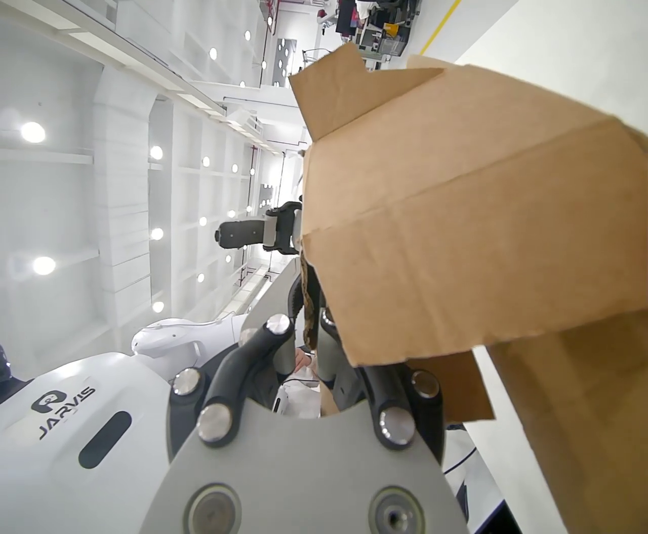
What's the z-distance of the surface at (79, 306) from the camera? In cm, please. about 335 centimeters
Quick check: how far is the surface at (153, 26) from the surface at (121, 487)? In cm, please. about 510 centimeters
Checking: how far is the surface at (153, 26) from my camera right now? In cm, please. about 320 centimeters
How far does the camera sit from the surface at (477, 497)? In cm, please. about 48 centimeters
Would you say the surface at (527, 479) lies more than 11 centimeters from where the camera is? Return a boolean. true
Please give distance of the surface at (477, 497) from the surface at (172, 44). In cm, please. about 565 centimeters
The surface at (172, 44) nearer to the lens than the surface at (149, 127)? Return a boolean. true
What's the depth of the surface at (121, 487) in this frame? In cm, please. about 22 centimeters
